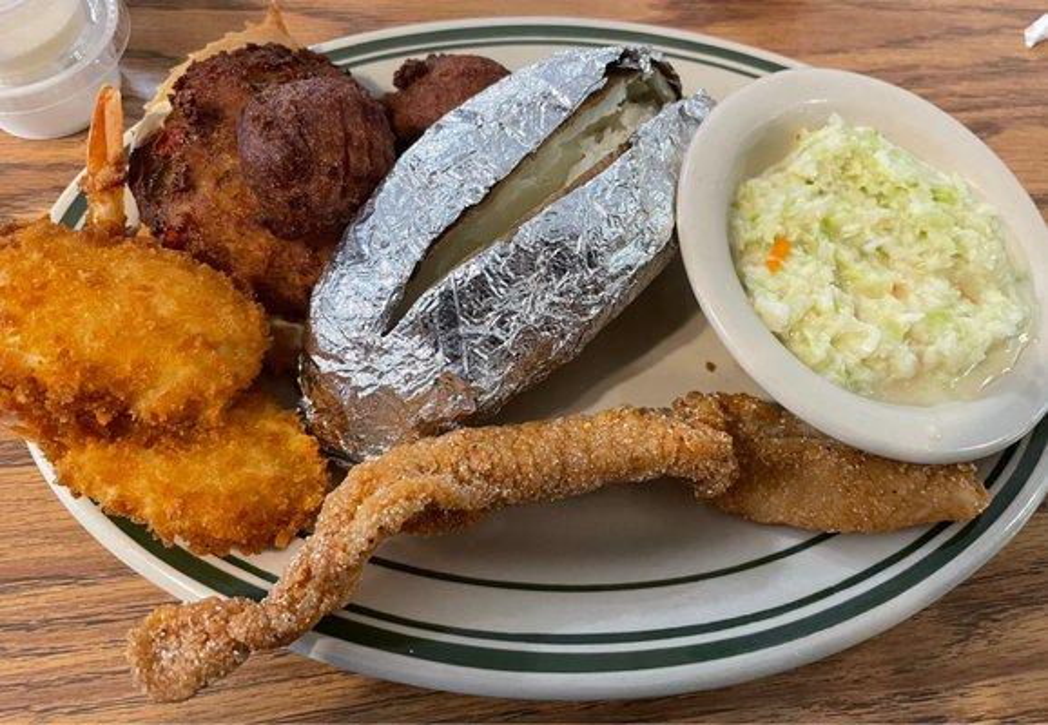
The aluminum foil wrapping at <501, 280> has a depth from the camera of 377mm.
From the lens, the shredded cabbage at <876, 261> is about 391mm away.
The distance from the camera to the breaded fried shrimp at <209, 479> is 377mm.
The 3D distance between the fried catfish fillet at <533, 473> and the orange crab claw at <106, 164> comes to 149mm.
Relative to the camera, the spot at pixel <570, 613> sits at a depth of 372mm.
In camera coordinates, the spot at pixel <421, 334> has a depth of 375mm.
